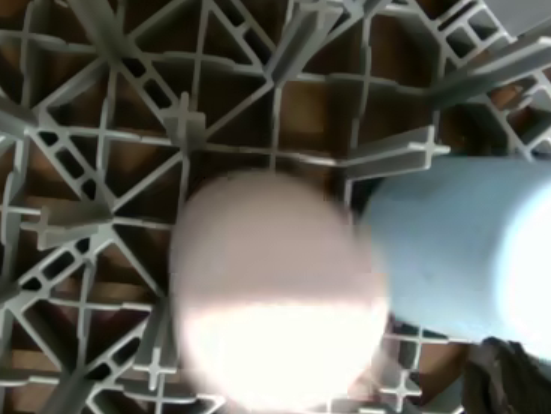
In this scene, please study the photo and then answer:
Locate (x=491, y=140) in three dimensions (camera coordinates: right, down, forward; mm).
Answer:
(104, -32, 248)

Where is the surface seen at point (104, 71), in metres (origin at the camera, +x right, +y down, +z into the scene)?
(-0.078, -0.061, 0.213)

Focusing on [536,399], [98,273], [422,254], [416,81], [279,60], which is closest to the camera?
[536,399]

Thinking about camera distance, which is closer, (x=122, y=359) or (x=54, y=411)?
(x=54, y=411)

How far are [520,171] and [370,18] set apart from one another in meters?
0.113

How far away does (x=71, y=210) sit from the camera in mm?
162

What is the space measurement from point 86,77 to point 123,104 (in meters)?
0.020

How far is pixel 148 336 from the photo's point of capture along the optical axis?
0.635 feet

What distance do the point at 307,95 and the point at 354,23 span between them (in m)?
0.039

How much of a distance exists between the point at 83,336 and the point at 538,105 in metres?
0.239

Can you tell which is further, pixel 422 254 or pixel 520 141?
pixel 520 141

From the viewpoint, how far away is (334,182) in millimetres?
227

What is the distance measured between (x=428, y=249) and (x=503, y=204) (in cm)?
2.8

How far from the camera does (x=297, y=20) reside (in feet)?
0.509

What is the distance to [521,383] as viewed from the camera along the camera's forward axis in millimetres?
84

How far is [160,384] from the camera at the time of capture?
214 millimetres

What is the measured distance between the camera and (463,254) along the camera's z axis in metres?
0.147

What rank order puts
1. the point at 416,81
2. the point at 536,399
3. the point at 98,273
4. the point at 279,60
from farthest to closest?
the point at 416,81, the point at 98,273, the point at 279,60, the point at 536,399

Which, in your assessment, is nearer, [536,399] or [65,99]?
[536,399]

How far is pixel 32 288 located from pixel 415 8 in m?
0.216

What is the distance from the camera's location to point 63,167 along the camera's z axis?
208 mm

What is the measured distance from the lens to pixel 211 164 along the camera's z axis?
0.223 metres

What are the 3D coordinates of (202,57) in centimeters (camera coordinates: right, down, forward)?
(-3.3, -6.6, 21.4)
